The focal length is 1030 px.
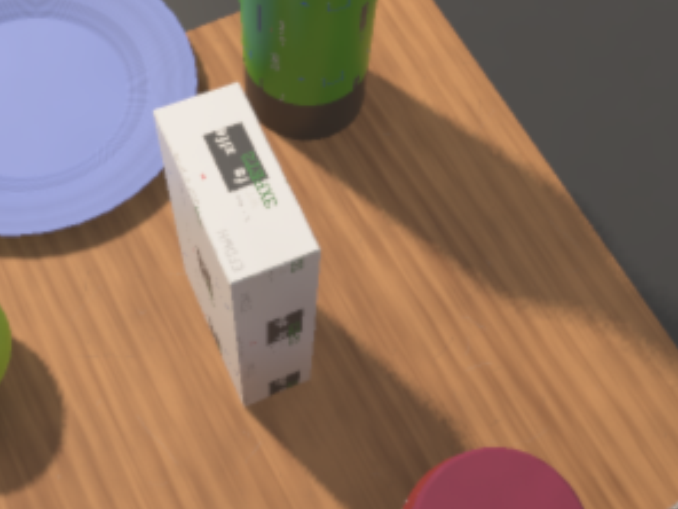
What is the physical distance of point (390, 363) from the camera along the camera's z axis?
57.9cm

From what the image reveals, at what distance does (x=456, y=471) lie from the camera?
405 millimetres

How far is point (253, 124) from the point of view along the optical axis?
0.44 metres

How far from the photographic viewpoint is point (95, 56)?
65.0 cm

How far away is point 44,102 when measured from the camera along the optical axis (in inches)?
24.96

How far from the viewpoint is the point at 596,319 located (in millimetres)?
596
